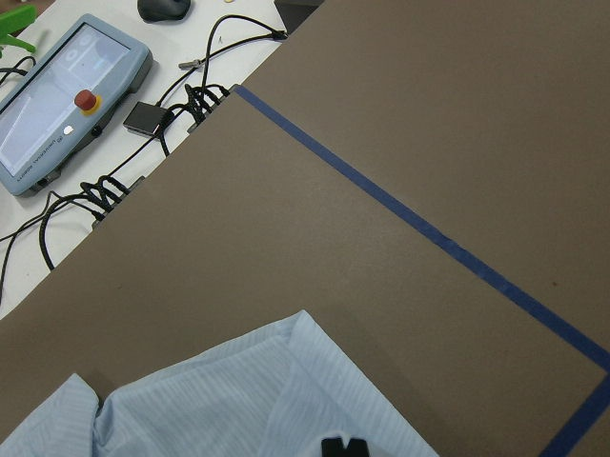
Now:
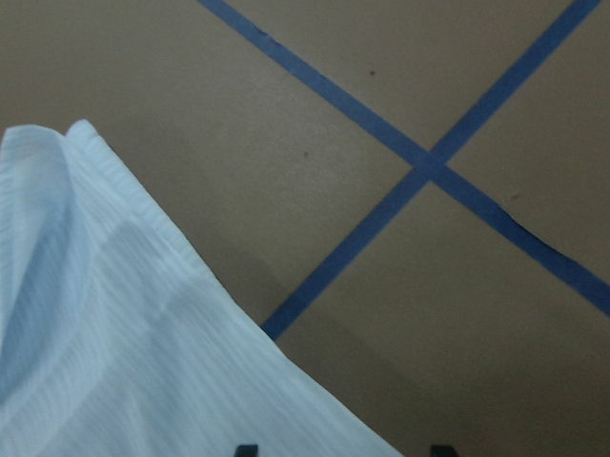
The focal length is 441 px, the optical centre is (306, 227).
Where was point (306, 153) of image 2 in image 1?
[506, 351]
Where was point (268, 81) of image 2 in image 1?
[460, 282]
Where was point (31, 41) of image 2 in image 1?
[232, 223]
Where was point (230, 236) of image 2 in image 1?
[447, 421]
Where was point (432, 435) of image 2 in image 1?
out of view
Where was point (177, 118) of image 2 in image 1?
[380, 307]
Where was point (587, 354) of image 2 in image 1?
out of view
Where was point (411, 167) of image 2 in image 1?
[605, 372]
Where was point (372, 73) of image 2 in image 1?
[555, 284]
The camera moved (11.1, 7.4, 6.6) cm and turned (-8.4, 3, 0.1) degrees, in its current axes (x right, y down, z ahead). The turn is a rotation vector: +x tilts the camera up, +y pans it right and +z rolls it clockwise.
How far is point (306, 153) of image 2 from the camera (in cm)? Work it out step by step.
Same point in image 1: (506, 351)
Lens distortion: small
With the camera's turn undone = (506, 351) rotated by (8.4, -3, -0.1) degrees = (474, 281)
Disparity in x = 474 - 306 = 168 px
Pixels from centre = 474 - 306 = 168 px
Depth = (focal length * move right - pixels from centre * move ahead) / disparity = (441 * 11.1 - 168 * 6.6) / 168 = (4895.1 - 1108.8) / 168 = 3786.3 / 168 = 22.5 cm
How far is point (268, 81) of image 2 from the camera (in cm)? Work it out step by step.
Same point in image 1: (460, 282)
Lens distortion: small
With the camera's turn undone = (460, 282) rotated by (8.4, -3, -0.1) degrees = (434, 216)
Disparity in x = 434 - 268 = 166 px
Pixels from centre = 434 - 306 = 128 px
Depth = (focal length * move right - pixels from centre * move ahead) / disparity = (441 * 11.1 - 128 * 6.6) / 166 = (4895.1 - 844.8) / 166 = 4050.3 / 166 = 24.4 cm
